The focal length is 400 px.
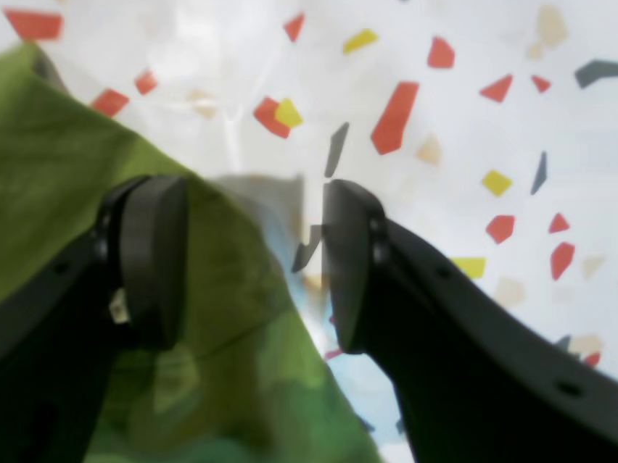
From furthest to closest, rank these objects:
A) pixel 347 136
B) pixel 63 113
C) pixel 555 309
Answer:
pixel 555 309, pixel 347 136, pixel 63 113

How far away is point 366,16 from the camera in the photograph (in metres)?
0.11

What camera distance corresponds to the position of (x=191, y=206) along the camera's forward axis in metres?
0.11

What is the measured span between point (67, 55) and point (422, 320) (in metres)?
0.11

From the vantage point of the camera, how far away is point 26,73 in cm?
9.5

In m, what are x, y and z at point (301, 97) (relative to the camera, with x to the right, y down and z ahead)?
(-0.003, -0.038, 0.114)

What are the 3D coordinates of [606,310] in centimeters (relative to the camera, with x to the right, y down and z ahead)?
(9.9, 2.7, 14.9)

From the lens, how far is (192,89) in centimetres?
10.7

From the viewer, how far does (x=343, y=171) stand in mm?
121

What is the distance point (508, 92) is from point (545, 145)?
0.80 inches

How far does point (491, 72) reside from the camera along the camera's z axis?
0.12 metres

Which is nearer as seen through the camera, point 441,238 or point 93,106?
point 93,106

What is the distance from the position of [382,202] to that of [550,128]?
55 mm

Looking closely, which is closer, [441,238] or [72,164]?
[72,164]

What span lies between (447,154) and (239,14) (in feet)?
0.23

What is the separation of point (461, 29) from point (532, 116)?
0.03 meters

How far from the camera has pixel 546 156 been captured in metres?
0.13

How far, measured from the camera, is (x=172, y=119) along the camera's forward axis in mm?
108

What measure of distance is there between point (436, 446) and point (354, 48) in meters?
0.10

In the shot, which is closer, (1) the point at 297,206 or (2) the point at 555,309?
(1) the point at 297,206

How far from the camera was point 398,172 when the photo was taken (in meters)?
0.12

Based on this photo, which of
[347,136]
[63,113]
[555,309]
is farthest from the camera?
[555,309]

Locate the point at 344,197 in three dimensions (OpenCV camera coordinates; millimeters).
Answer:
(8, -8, 97)
